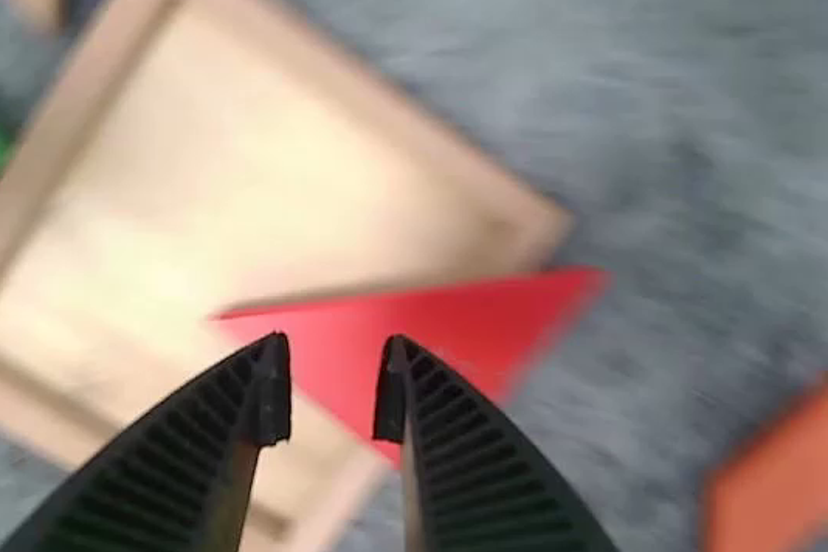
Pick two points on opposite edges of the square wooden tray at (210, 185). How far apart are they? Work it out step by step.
Real size ~ 12.6 cm
Opposite edges: (69, 469), (368, 70)
Size in pixels = sqrt((368 - 69)**2 + (469 - 70)**2) = 499 px
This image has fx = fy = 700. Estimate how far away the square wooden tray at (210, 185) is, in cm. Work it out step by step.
Distance = focal length * real size / size in pixels = 700 * 12.6 / 499 = 17.7 cm
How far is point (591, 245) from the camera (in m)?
0.184
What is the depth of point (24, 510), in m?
0.191
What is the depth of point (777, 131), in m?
0.181
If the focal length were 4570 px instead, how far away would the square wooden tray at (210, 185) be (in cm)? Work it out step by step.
Distance = focal length * real size / size in pixels = 4570 * 12.6 / 499 = 115.4 cm
